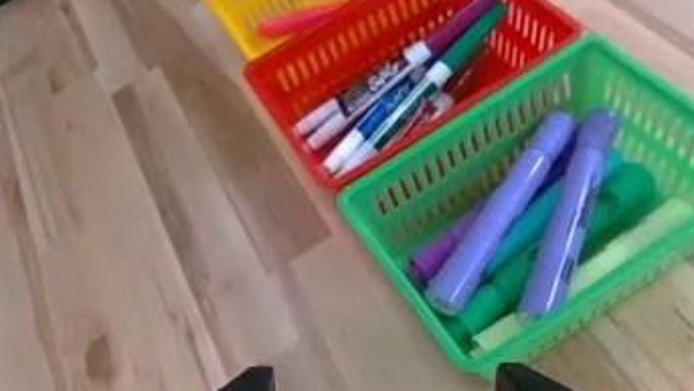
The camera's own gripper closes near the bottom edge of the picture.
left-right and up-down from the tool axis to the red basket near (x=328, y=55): 0.5 inches to the left and 1.6 inches up
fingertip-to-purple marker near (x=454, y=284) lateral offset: 1.8 inches to the right
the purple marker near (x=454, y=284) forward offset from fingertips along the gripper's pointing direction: 7.0 inches
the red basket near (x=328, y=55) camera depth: 15.5 inches
